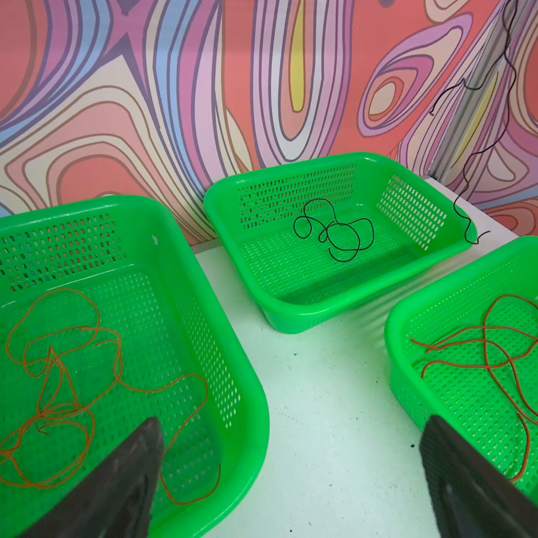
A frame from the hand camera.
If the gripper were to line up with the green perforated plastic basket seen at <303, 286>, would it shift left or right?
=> Right, that's it.
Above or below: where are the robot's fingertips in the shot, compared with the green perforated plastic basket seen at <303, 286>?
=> In the shot, the robot's fingertips are below the green perforated plastic basket seen at <303, 286>.
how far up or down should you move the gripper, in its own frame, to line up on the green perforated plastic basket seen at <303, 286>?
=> Shift 14.9 cm down.
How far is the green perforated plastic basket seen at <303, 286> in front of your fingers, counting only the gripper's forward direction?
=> Roughly 33.8 cm.
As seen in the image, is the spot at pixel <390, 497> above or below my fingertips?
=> The spot at pixel <390, 497> appears below the fingertips in the image.
